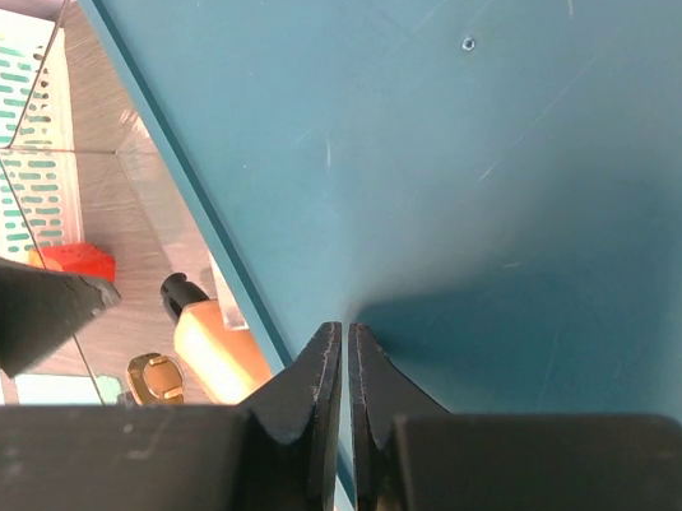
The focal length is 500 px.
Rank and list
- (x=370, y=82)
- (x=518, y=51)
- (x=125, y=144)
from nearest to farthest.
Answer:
(x=518, y=51), (x=370, y=82), (x=125, y=144)

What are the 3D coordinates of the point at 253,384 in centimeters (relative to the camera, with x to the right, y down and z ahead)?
(-4.2, 6.2, 24.0)

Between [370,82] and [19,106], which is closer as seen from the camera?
[370,82]

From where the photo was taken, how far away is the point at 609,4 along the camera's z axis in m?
0.10

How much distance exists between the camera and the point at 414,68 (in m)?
0.12

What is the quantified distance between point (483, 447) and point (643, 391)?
8.9cm

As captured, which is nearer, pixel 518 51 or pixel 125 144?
pixel 518 51

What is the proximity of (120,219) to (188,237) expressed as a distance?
3.97 inches

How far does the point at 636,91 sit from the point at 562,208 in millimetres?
27

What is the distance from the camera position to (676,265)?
0.316 ft

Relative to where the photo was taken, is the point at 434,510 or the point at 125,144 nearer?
the point at 434,510

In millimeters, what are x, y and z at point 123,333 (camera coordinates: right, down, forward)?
(-223, 80, 512)

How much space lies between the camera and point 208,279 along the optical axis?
0.42 metres

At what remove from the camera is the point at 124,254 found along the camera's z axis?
0.49m

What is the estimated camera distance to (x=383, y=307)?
138mm

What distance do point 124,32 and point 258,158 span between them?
73 mm

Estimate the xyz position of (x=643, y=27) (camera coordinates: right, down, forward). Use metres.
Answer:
(0.061, -0.046, 0.100)

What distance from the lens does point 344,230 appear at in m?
0.14

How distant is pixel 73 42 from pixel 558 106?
540 mm

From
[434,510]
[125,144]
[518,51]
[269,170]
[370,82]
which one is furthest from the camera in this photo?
[125,144]

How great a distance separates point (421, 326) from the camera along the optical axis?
132 mm

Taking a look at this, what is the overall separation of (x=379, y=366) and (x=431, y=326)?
2.8 cm

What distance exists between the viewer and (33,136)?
522 mm
